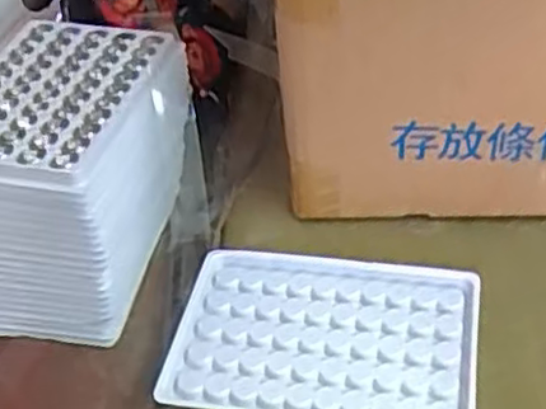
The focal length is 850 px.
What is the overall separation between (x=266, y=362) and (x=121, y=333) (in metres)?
0.108

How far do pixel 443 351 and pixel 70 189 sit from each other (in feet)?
0.569

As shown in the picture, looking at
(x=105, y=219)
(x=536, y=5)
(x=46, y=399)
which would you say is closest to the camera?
(x=536, y=5)

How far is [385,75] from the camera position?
14.68 inches

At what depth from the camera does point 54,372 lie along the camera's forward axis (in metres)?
0.434

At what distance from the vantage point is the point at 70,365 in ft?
1.431

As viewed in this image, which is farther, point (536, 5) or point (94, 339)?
point (94, 339)

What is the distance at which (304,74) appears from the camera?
1.237ft

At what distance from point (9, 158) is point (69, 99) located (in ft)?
0.163

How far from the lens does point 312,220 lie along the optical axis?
1.424 ft

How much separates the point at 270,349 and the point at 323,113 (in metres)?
0.109

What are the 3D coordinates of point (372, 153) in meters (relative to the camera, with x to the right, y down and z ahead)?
(0.047, -0.024, 0.402)

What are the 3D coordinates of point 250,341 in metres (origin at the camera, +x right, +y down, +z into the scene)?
(-0.010, 0.060, 0.376)

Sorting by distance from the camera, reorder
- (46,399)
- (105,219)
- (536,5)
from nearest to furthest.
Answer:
(536,5), (105,219), (46,399)

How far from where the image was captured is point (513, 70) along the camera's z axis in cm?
36.5

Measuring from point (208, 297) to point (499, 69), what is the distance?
0.167 m

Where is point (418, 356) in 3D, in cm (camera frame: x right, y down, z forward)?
(6.2, 6.5, 36.2)

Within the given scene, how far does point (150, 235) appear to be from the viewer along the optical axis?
456 millimetres

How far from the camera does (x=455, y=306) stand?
1.251ft

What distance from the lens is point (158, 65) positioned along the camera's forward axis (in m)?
0.430

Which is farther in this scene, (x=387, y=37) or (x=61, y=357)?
(x=61, y=357)

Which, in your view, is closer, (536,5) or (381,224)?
(536,5)

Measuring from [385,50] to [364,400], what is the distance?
0.483 feet
